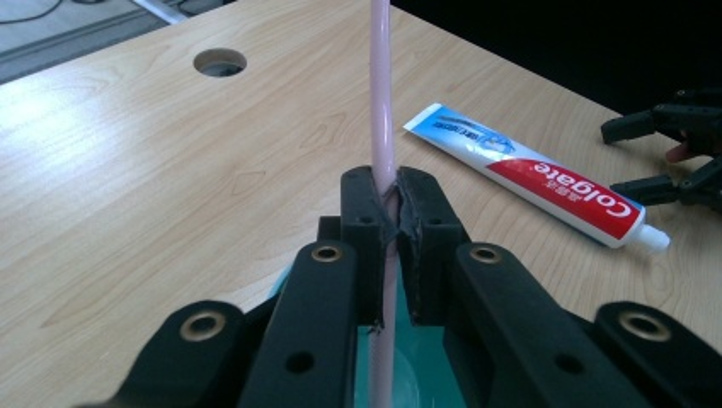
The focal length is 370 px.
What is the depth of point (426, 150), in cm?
32.2
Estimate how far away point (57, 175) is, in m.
0.250
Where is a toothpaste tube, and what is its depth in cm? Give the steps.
Location: (579, 201)
Opposite edges: (414, 117), (667, 247)
Span in the image = √((667 − 414)² + (247 − 117)²) = 284 px
Physical span ≈ 21.3 cm
Depth = focal length × physical span / span in the image = 370 × 21.3 / 284 = 27.8 cm
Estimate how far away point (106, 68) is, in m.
0.323
